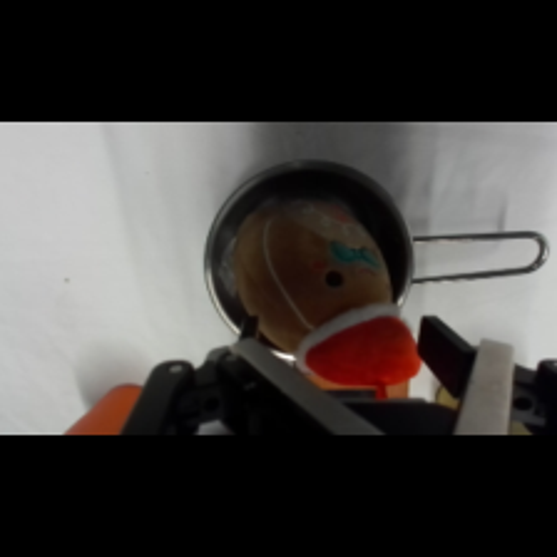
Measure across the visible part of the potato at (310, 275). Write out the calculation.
Real size ≈ 6.9 cm
Edge pixels: (275, 207), (332, 318)
Size in the image = √((332 - 275)² + (318 - 207)²) = 125 px
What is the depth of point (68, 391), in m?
0.283
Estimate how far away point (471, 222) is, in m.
0.226
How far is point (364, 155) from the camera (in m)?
0.213
